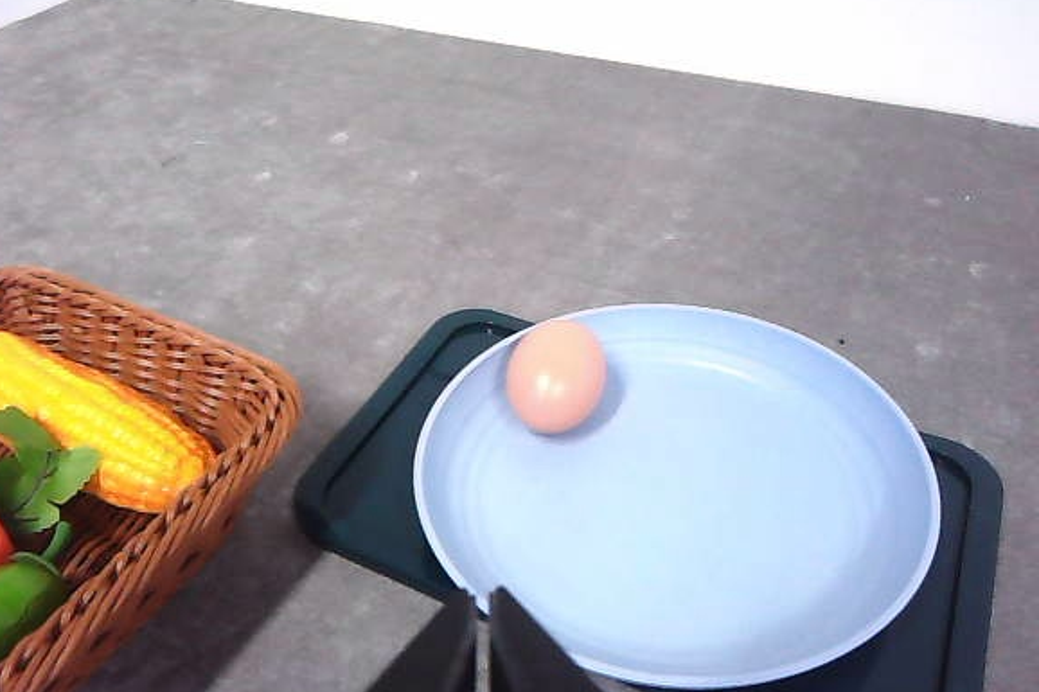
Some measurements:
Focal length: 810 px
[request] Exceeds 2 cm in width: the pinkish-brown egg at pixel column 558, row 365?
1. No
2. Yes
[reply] 2. Yes
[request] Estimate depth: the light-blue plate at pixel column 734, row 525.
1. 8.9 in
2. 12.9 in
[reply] 2. 12.9 in
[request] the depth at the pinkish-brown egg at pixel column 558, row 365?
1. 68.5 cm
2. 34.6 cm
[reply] 2. 34.6 cm
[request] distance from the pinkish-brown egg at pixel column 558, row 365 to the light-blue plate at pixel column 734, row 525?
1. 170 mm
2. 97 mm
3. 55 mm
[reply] 2. 97 mm
